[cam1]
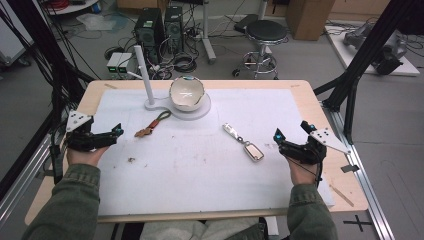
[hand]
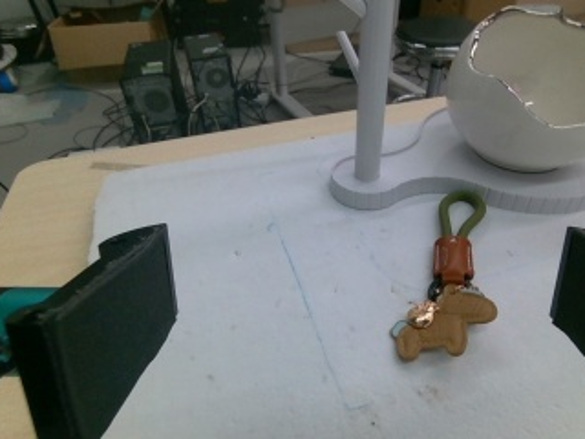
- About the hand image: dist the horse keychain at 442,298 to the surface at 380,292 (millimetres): 38
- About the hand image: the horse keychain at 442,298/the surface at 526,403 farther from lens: horse keychain at 442,298
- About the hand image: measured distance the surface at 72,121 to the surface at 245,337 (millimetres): 2038
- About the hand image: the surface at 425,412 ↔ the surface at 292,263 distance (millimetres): 120
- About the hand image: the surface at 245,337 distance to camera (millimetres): 226
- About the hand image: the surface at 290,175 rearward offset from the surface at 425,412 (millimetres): 160
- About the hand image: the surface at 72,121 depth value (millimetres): 1927
